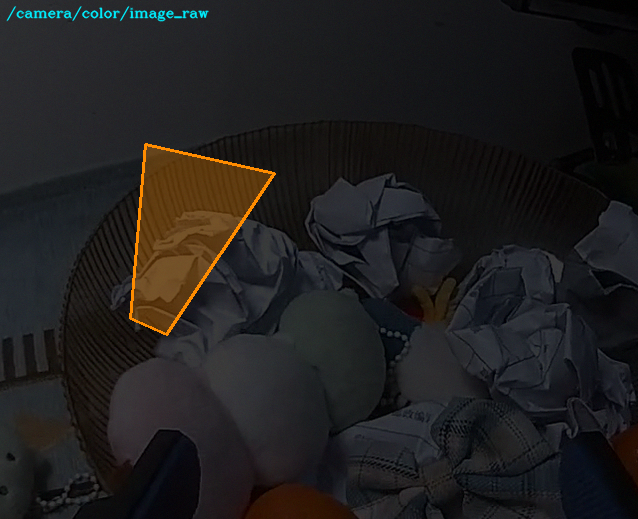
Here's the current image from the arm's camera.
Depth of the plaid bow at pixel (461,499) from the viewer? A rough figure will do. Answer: 167 millimeters.
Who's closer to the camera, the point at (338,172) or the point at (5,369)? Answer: The point at (5,369).
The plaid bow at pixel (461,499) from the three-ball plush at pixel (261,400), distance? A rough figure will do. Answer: 66 millimeters.
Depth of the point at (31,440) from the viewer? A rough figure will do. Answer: 221 millimeters.
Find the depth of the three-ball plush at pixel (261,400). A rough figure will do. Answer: 174 millimeters.
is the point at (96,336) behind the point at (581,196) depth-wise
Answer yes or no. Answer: No.
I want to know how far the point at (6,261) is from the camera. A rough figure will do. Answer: 295 millimeters.
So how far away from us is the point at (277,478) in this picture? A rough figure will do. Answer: 176 millimeters.
